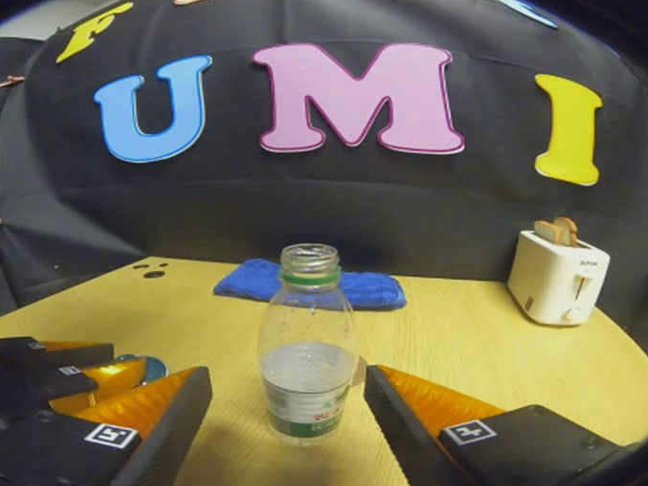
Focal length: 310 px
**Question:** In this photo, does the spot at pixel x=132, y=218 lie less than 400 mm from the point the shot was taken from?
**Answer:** nope

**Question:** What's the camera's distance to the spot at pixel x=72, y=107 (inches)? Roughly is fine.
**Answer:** 23 in

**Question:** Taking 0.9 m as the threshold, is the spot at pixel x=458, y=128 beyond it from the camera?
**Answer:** nope

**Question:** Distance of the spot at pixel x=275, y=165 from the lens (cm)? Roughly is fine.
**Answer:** 64 cm

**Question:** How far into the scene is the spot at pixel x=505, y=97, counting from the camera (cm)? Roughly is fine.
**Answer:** 51 cm

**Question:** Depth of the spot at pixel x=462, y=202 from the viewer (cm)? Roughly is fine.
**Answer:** 61 cm

